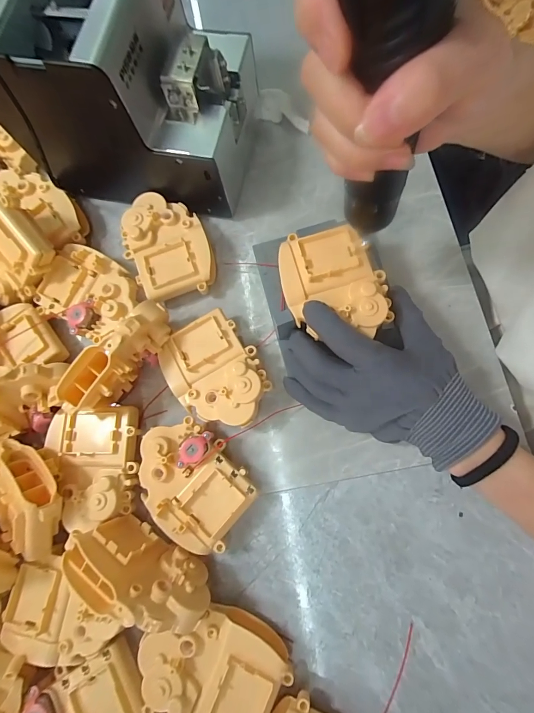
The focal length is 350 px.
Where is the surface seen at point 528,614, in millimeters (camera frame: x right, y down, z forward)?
(193, 191, 258)

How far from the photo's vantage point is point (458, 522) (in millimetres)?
272

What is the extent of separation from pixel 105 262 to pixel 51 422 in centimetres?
14.6

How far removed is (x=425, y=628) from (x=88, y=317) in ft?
1.194

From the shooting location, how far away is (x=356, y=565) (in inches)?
10.67

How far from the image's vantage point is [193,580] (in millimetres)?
248

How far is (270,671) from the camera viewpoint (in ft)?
0.782

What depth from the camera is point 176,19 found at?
29.0 centimetres

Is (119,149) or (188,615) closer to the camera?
(188,615)

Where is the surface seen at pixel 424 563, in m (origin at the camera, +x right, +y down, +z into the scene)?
(0.121, 0.159, 0.268)

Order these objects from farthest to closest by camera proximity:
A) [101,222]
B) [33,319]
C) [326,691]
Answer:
[101,222] > [33,319] > [326,691]

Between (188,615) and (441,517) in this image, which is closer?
(188,615)

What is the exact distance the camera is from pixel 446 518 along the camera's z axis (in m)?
0.273

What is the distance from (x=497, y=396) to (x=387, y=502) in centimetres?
12.7

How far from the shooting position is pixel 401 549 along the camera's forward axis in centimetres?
27.2

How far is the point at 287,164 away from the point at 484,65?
0.256 m

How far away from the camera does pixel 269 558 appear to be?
0.919 ft

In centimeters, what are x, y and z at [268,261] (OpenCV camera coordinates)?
(0.2, -8.9, 32.5)

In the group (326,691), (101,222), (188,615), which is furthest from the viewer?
(101,222)

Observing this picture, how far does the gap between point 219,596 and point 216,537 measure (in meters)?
0.056

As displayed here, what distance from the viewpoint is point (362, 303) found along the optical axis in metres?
0.251

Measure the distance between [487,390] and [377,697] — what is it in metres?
0.245

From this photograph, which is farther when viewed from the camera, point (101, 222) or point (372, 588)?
point (101, 222)
